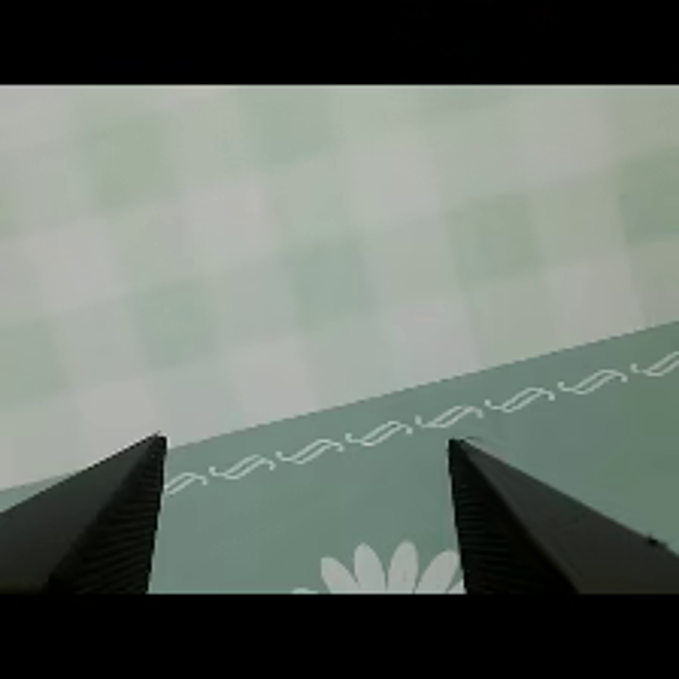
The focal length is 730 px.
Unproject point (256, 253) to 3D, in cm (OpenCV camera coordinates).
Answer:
(-2.9, -4.6, 34.5)

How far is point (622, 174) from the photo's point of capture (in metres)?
0.333

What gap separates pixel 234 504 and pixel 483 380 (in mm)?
137

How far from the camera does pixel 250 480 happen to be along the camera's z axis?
14.25 inches

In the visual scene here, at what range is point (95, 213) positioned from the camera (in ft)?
1.133

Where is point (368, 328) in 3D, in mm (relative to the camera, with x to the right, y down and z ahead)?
(25, -11, 348)

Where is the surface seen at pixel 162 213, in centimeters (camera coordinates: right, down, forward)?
(-7.3, -6.5, 34.4)

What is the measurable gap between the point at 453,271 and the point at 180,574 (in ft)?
0.670

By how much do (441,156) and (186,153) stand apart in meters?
0.118

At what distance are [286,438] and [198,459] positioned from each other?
45mm

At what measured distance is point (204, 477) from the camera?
1.190 ft

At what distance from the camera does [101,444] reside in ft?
1.187

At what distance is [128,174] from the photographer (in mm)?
342

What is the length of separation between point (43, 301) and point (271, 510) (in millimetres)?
151

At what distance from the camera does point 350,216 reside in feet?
1.118

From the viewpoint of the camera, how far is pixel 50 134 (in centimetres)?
34.0

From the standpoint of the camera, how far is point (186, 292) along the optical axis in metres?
0.349

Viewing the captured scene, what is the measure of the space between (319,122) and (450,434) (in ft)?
0.526
